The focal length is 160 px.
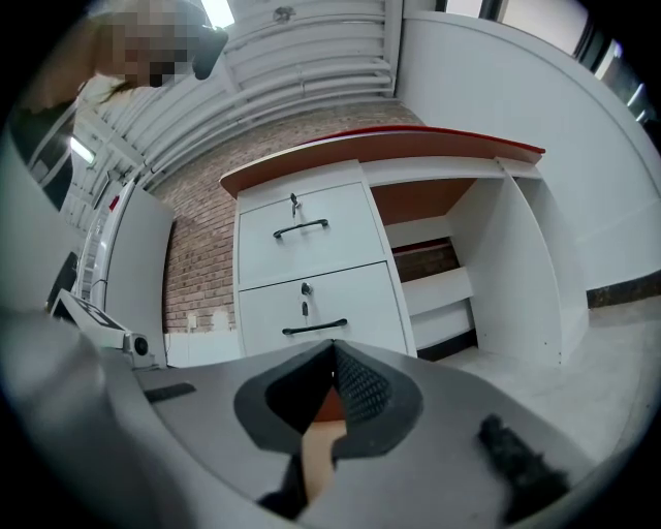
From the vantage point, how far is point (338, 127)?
1210mm

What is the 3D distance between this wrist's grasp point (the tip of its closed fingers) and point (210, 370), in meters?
0.074

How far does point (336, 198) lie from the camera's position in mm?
320

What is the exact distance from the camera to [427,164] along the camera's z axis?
34.0cm

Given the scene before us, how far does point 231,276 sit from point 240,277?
789 millimetres

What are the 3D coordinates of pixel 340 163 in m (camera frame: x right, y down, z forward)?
(0.016, -0.247, 0.344)

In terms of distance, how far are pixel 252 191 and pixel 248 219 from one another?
0.278 ft

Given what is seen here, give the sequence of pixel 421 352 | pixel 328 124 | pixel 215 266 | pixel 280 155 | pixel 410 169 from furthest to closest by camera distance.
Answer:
pixel 328 124 → pixel 215 266 → pixel 421 352 → pixel 410 169 → pixel 280 155

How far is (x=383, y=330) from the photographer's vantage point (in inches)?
9.72

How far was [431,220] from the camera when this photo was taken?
0.715 metres

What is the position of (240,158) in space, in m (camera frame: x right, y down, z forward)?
(-0.946, -1.067, 1.255)

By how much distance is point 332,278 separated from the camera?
0.912 ft

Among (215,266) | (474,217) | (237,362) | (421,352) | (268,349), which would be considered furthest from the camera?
(215,266)

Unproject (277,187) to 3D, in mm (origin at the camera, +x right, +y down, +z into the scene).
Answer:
(-138, -188, 346)

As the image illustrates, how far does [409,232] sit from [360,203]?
51.1 centimetres

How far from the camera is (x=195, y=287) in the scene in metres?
0.941

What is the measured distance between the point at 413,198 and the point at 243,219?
576mm

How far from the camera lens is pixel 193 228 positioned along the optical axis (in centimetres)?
109.3

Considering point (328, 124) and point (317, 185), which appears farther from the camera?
point (328, 124)

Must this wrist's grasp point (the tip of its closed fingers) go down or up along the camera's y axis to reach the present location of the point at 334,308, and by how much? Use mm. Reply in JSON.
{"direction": "down", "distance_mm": 24}

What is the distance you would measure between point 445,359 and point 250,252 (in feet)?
3.137

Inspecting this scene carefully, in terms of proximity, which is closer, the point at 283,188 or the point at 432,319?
the point at 283,188

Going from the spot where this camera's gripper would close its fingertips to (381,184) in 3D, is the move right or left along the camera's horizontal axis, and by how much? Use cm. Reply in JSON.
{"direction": "right", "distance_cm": 12.1}

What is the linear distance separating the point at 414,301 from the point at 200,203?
186.7cm

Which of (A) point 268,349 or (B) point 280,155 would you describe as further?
(B) point 280,155

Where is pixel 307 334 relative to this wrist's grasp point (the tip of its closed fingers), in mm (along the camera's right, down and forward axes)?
(-40, 69, 151)

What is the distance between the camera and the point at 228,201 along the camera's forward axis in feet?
3.620
